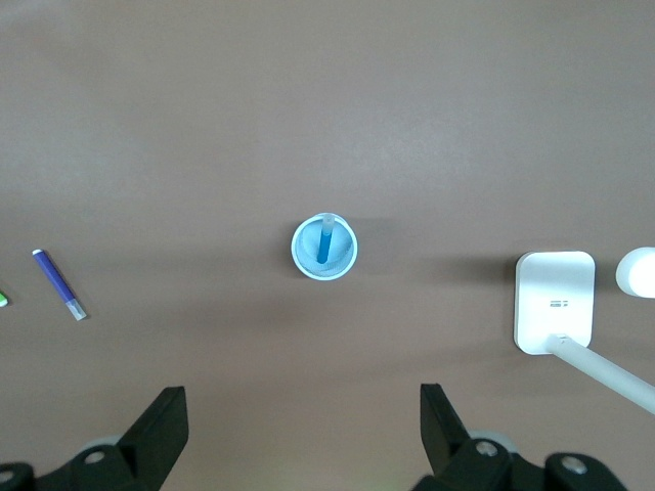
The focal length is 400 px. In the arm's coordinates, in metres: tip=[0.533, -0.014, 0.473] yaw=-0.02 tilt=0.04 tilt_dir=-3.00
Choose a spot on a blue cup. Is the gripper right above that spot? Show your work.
Blue cup: at (324, 248)
Where the gripper would land: (331, 249)
Offset right in the image ~ -0.009 m
Offset up in the image ~ 0.004 m
Image right, in the arm's axes = (cos(yaw), sin(yaw)) = (cos(-0.02), sin(-0.02)) = (1.000, -0.020)
Image up, in the arm's axes = (-sin(yaw), cos(yaw)) = (0.020, 1.000)
Move = offset right * image right + offset up * image up = -0.009 * (1.000, -0.020) + 0.004 * (0.020, 1.000) = (-0.009, 0.004) m
New position = tip + move = (0.533, -0.014) + (-0.009, 0.004) = (0.524, -0.010) m
Length of the move = sqrt((-0.009)**2 + 0.004**2) = 0.010 m
Lined up (within 0.02 m)? 0.010 < 0.02, so yes
